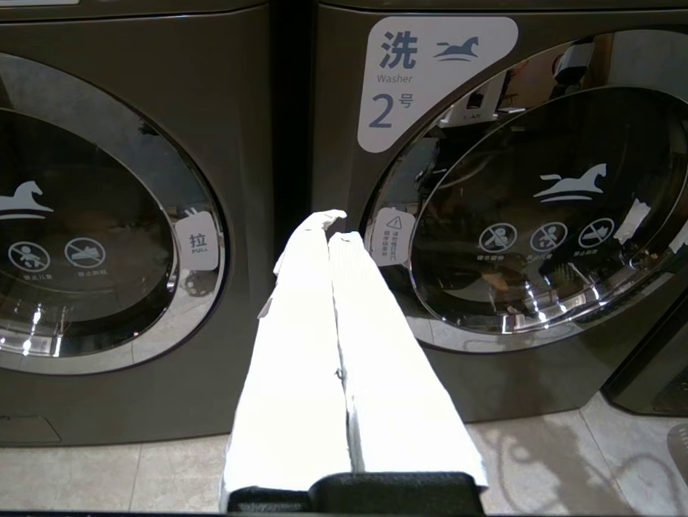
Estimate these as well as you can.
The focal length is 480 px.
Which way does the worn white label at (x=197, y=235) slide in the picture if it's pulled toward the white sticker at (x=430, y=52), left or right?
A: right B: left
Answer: A
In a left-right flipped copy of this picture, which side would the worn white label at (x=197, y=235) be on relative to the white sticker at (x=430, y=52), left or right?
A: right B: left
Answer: A
